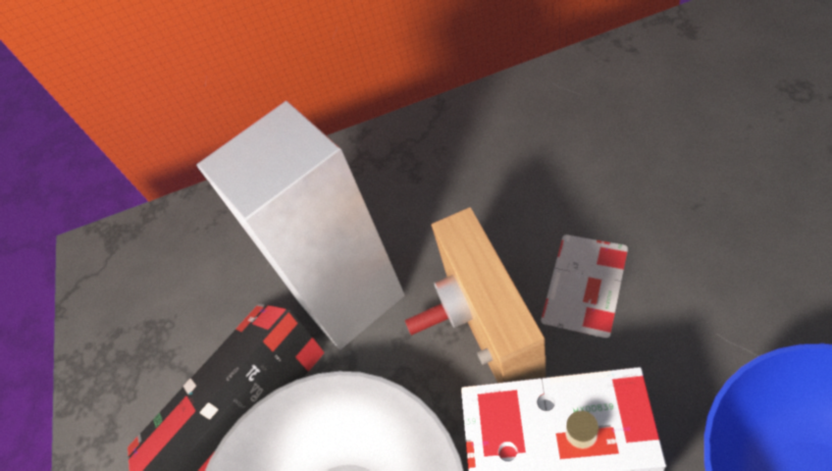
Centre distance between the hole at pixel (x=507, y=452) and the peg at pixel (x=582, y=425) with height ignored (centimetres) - 4.7 cm
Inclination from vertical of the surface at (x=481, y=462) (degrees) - 90 deg
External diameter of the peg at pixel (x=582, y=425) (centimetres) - 1.9 cm
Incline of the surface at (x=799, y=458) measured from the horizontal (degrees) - 0 deg
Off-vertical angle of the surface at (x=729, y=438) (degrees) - 40 deg
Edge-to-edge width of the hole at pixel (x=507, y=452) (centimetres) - 1.2 cm
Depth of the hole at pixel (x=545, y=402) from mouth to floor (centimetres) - 1.3 cm
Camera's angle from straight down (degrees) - 34 deg
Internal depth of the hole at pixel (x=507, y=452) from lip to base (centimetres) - 0.7 cm
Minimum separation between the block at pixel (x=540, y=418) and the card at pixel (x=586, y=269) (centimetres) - 5.3 cm
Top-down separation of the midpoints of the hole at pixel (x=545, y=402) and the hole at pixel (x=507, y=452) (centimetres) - 4.0 cm
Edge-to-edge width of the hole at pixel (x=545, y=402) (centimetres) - 1.2 cm
